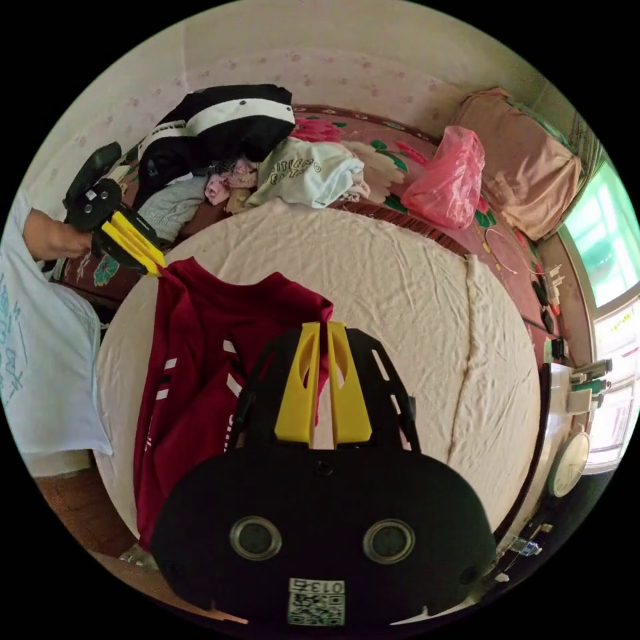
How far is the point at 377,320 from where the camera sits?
0.974ft

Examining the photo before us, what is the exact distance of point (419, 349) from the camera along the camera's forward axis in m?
0.292

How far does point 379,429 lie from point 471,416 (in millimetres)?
372

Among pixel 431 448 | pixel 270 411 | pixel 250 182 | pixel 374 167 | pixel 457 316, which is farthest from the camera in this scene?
pixel 374 167

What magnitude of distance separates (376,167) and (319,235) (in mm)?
579

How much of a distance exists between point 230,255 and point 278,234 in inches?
3.82

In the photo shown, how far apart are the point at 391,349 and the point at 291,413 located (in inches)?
9.98

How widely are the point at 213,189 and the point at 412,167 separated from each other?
0.856 metres

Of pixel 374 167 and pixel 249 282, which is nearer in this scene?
pixel 249 282

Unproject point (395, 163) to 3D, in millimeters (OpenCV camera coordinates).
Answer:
(334, -730, 616)

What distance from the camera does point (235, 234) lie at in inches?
12.31

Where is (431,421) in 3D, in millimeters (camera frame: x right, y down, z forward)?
(188, 166, 262)

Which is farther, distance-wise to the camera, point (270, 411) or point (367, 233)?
point (367, 233)

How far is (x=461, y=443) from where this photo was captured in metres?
0.254

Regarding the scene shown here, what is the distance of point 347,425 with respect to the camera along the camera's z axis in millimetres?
63

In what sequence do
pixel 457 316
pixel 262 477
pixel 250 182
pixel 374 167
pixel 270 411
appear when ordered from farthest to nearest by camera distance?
pixel 374 167 → pixel 250 182 → pixel 457 316 → pixel 270 411 → pixel 262 477

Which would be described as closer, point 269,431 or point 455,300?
point 269,431

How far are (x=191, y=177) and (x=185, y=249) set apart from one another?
315mm

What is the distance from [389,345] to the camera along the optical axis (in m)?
0.289

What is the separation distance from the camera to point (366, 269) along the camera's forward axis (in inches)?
12.60

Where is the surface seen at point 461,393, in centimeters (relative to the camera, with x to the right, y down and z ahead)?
(26.4, 12.9, 28.0)

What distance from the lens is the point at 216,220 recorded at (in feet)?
1.343

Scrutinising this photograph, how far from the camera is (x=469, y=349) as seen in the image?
304 millimetres
